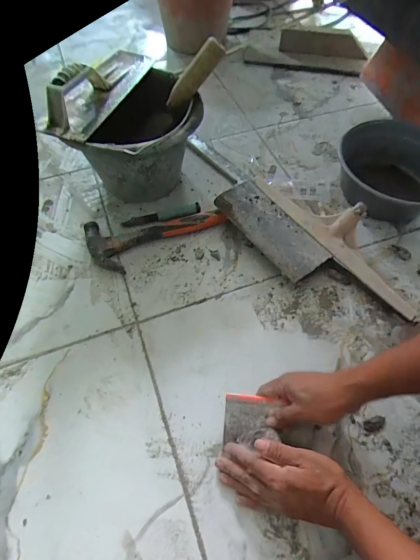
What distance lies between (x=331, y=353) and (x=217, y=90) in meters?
0.793

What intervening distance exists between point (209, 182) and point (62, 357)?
467 mm

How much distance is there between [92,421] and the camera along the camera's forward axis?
454mm

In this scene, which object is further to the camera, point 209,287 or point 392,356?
point 209,287

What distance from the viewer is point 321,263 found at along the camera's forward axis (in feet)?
1.827

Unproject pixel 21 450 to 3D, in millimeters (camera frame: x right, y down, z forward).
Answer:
(-259, 234, 438)

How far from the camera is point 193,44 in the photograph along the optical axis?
3.199 ft

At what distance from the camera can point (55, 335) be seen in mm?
527

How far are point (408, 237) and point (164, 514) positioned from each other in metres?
0.637

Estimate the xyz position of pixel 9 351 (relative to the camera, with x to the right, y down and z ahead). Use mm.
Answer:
(-320, 114, 510)

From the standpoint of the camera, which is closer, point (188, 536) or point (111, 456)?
point (188, 536)

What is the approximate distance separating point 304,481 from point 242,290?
0.988ft

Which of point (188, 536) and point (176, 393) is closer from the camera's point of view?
point (188, 536)

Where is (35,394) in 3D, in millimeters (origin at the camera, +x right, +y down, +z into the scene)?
(-260, 171, 477)

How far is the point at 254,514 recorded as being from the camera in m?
0.403

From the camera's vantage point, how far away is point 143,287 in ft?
1.879

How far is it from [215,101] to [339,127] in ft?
1.110

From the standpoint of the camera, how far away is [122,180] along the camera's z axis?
24.39 inches

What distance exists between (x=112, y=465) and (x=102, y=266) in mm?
318

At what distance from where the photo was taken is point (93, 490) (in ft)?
1.346

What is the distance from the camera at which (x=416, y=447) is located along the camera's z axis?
1.453ft

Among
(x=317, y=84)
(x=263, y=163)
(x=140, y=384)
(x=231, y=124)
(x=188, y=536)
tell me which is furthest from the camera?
(x=317, y=84)

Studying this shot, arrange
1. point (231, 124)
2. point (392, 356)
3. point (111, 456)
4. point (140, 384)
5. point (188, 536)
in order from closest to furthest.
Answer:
point (392, 356)
point (188, 536)
point (111, 456)
point (140, 384)
point (231, 124)
